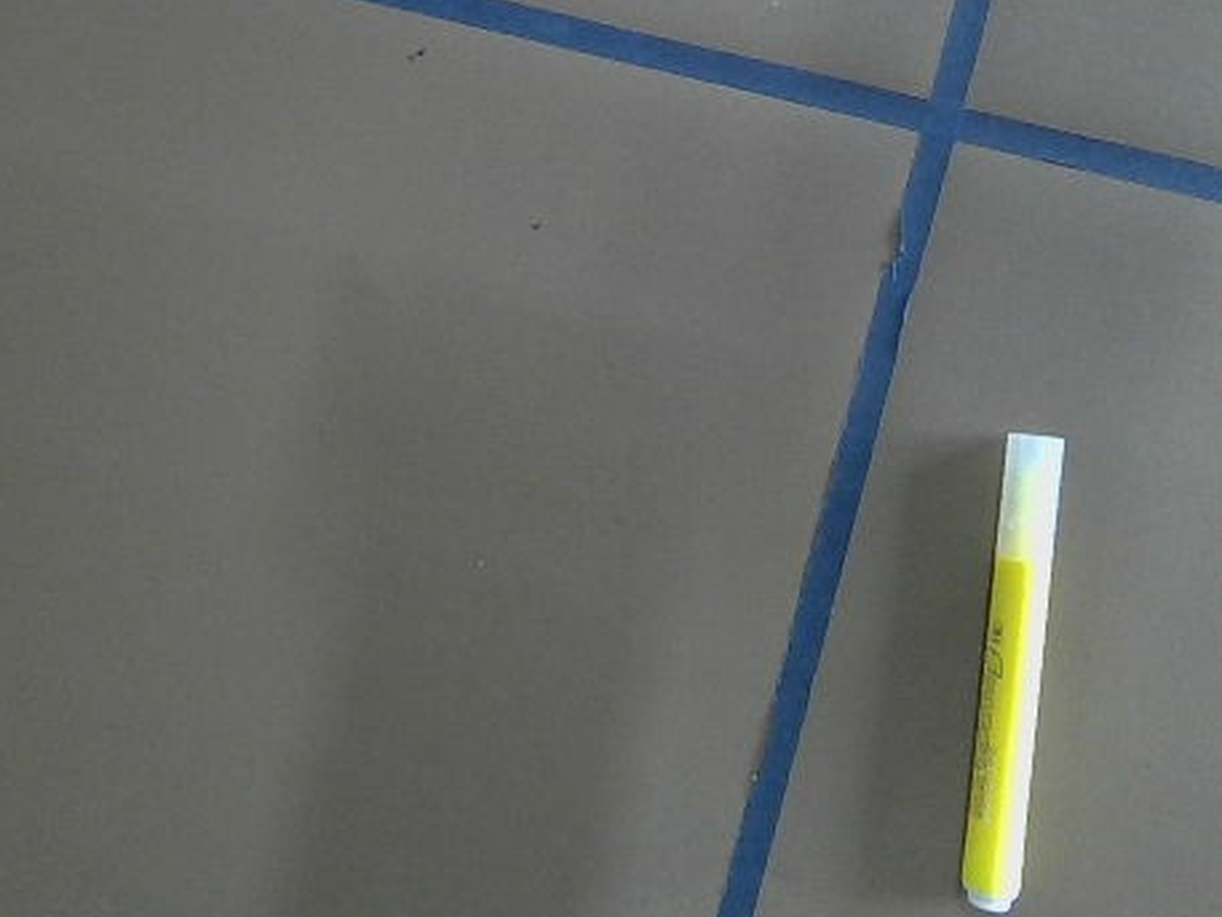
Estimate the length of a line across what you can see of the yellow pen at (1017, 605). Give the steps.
Real size ≈ 13.2 cm
Endpoints: (988, 909), (1034, 438)
Size in the image = √((1034 - 988)² + (909 - 438)²) = 473 px
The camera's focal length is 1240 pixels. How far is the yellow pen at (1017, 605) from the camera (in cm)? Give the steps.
Depth = focal length · real size / size in the image = 1240 · 13.2 / 473 = 34.6 cm
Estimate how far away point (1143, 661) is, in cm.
35.7
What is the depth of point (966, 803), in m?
0.36
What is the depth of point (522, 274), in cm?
37.6
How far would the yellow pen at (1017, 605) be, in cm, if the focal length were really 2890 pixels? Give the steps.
Depth = focal length · real size / size in the image = 2890 · 13.2 / 473 = 80.7 cm
